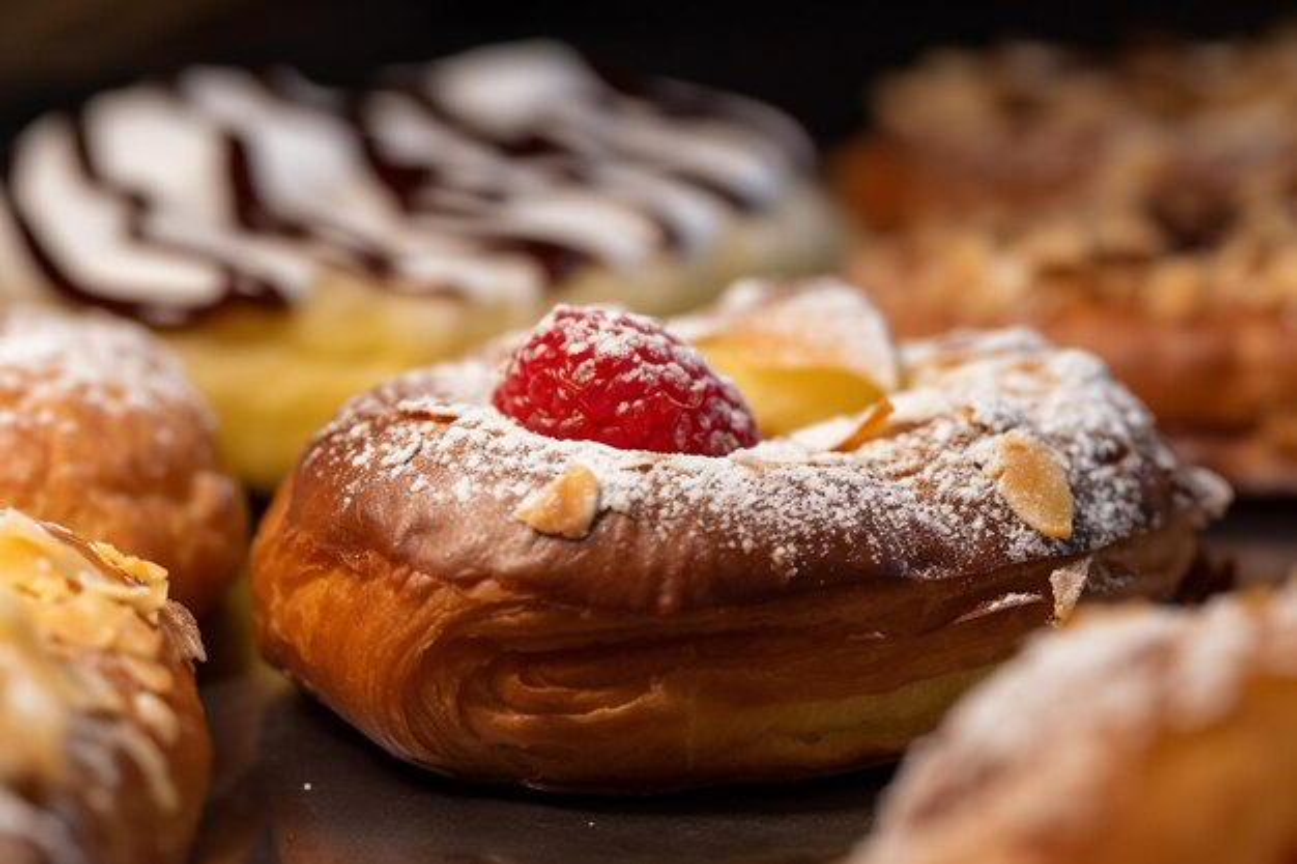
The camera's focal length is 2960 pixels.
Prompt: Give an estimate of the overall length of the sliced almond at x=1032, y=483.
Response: approx. 11 mm

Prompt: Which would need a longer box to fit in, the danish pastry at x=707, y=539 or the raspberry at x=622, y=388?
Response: the danish pastry

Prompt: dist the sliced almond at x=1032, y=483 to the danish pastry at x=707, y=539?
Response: approx. 34 mm

